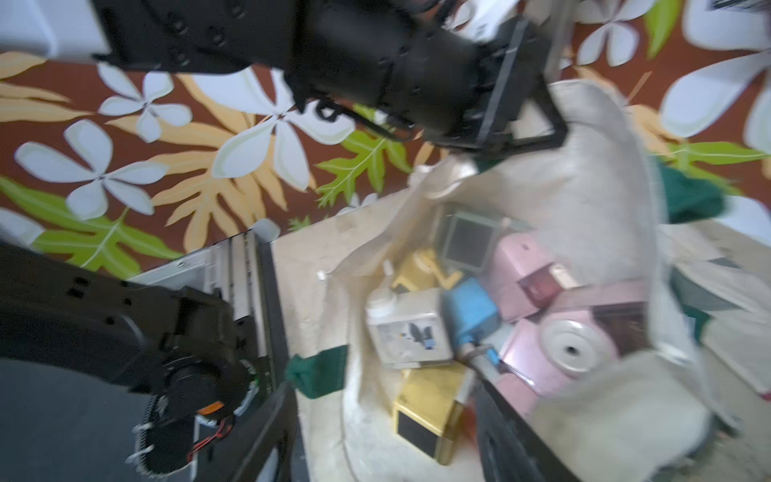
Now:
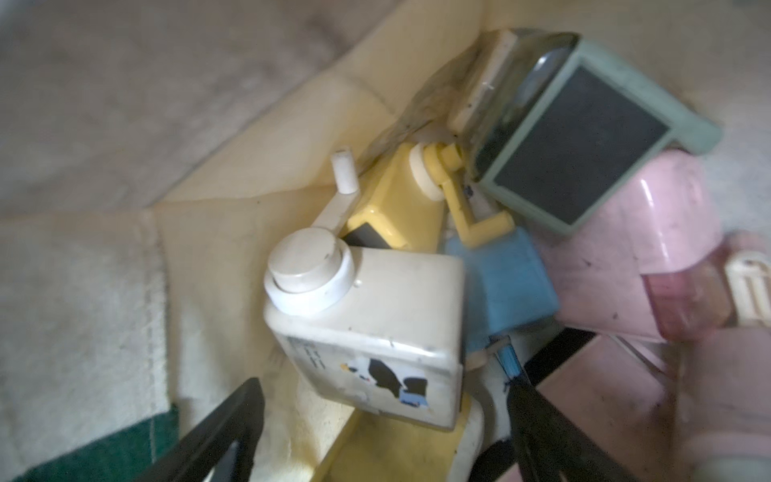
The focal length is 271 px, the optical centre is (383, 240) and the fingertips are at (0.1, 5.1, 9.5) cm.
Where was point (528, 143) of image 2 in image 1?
[452, 241]
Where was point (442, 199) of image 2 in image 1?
[431, 271]
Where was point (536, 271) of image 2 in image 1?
[483, 295]
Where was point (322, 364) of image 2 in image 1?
[391, 337]
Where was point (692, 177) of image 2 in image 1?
[524, 241]
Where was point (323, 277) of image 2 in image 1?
[388, 302]
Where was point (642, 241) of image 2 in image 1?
[510, 268]
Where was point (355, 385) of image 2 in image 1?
[406, 347]
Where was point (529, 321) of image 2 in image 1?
[485, 318]
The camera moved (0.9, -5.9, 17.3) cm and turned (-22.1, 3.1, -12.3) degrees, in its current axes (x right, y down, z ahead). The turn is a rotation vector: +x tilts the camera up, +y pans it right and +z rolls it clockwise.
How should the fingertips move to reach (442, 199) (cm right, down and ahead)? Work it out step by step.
In image 1: (431, 271)
Lens distortion: small, but non-square pixels can throw off triangulation
Estimated depth ≈ 15.0 cm
Right of the camera ≈ 3.3 cm
Down from the camera ≈ -2.1 cm
From the fingertips = (right, down, depth) - fingertips = (3.3, -2.1, 15.0) - (0.1, 5.1, 9.5) = (3.2, -7.2, 5.5) cm
Is that point where the fingertips would close? no
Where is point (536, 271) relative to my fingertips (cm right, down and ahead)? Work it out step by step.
In image 1: (483, 295)
Lens distortion: small
With the camera's turn undone = (483, 295) rotated by (22.1, -3.1, 12.3) degrees = (463, 208)
Parallax in x = 463 - 536 = -73 px
Pixels from centre = 463 - 383 = 80 px
Depth = (focal length · move right - pixels from centre · move ahead) / parallax = (271 · 0.9 - 80 · 17.3) / (-73) = (243.9 - 1384) / (-73) = -1140.1 / (-73) = 15.6 cm
Right of the camera = (x - centre x) · depth / focal length = (536 - 383) · 15.6 / 271 = 8.8 cm
Down from the camera = (y - centre y) · depth / focal length = (271 - 240) · 15.6 / 271 = 1.8 cm
From the fingertips = (right, down, depth) - fingertips = (8.8, 1.8, 15.6) - (0.1, 5.1, 9.5) = (8.7, -3.3, 6.1) cm
Is that point where the fingertips would close? no
